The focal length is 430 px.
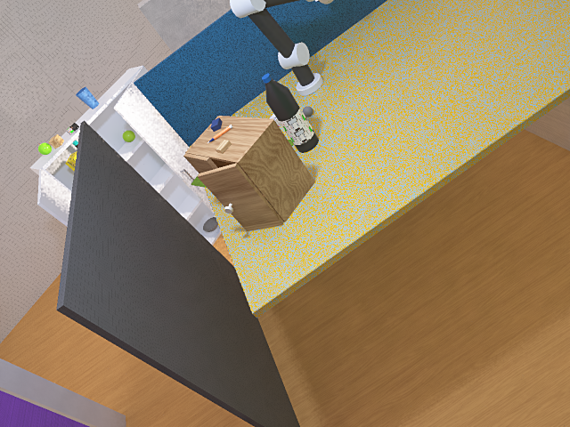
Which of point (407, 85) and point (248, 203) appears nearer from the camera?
point (248, 203)

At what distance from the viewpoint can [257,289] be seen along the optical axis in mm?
1241

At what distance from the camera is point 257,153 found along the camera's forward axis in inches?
48.87

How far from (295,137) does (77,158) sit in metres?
0.812

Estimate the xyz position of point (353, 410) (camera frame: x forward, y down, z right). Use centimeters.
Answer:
(176.6, 81.8, 28.2)

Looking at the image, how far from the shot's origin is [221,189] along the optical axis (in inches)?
50.87

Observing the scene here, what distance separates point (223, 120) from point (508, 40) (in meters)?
0.976

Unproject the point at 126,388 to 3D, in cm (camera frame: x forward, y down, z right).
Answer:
(250.6, 103.0, -93.6)

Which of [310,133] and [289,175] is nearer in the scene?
[289,175]

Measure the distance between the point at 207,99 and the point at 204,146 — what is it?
79.7 centimetres

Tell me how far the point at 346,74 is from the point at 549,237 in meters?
1.114

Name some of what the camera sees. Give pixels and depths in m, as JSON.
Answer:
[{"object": "bottle", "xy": [289, 115], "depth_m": 1.457}]

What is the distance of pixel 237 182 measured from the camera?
4.101 feet

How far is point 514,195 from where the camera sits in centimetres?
203.7

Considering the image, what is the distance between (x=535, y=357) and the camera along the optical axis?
156.0 cm

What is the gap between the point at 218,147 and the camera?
4.221 ft

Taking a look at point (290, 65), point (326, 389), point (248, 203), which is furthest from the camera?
point (326, 389)

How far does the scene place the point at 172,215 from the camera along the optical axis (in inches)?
84.67
